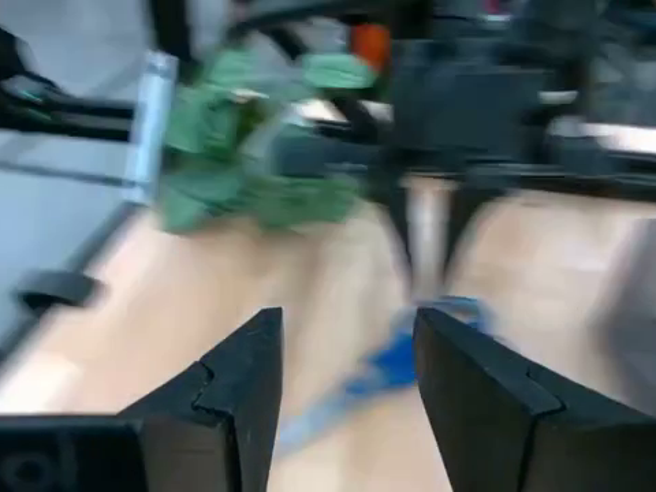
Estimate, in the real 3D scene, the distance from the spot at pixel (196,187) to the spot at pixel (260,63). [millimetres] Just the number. 122
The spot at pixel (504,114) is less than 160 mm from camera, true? No
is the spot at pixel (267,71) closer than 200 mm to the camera No
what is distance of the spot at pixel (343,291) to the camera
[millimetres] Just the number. 338
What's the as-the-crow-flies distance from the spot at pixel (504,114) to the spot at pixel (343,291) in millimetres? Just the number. 178
